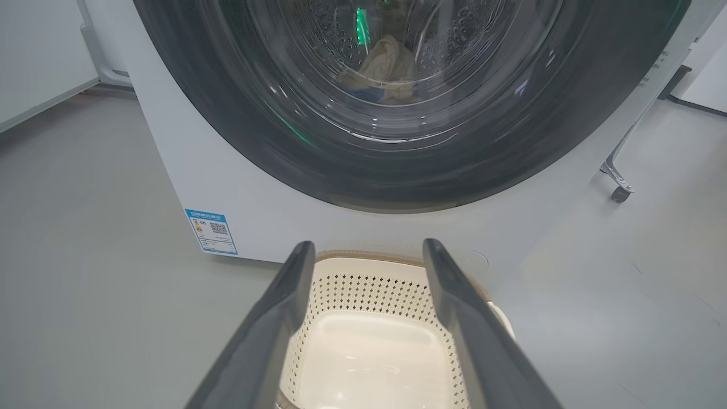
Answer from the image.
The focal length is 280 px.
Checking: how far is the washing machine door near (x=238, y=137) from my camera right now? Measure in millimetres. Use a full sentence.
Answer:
From the viewpoint of this photo, the washing machine door near (x=238, y=137) is 278 mm away.
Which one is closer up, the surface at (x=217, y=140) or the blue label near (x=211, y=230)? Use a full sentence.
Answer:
For the surface at (x=217, y=140) versus the blue label near (x=211, y=230), closer to the camera is the surface at (x=217, y=140).
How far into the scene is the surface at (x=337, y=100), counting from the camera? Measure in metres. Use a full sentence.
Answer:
From the lens, the surface at (x=337, y=100) is about 0.307 m away.
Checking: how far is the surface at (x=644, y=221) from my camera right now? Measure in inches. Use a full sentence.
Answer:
Measured from the camera, the surface at (x=644, y=221) is 30.8 in away.
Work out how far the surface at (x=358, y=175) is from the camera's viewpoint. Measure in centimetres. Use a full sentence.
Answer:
The surface at (x=358, y=175) is at a depth of 30.8 cm.
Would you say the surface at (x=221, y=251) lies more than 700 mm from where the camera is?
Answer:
Nope
